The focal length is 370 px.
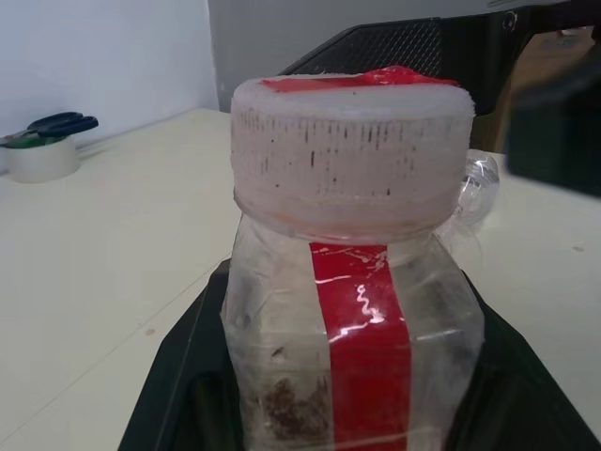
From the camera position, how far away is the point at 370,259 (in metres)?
0.061

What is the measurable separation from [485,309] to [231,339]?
47 millimetres

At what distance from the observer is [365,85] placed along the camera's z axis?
0.065 meters

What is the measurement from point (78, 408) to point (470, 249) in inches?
12.52

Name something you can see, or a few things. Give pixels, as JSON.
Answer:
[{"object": "red label strip", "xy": [368, 348]}]

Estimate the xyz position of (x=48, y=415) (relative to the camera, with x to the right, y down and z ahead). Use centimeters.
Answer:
(-14.3, 10.7, 20.6)

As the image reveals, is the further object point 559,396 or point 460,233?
point 460,233

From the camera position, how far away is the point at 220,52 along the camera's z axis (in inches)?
31.47

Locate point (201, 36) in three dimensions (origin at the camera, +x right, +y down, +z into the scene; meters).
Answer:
(-0.213, -0.408, 0.782)

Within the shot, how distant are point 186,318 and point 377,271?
37mm

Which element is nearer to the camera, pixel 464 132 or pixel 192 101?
pixel 464 132

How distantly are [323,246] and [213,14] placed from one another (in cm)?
85.1

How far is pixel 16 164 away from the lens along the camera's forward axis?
0.476 metres

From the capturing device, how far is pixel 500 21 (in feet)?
0.290

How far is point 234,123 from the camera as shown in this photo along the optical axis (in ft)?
0.210

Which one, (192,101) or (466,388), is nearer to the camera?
(466,388)

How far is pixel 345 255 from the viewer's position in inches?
2.41

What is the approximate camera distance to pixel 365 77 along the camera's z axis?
0.069 m
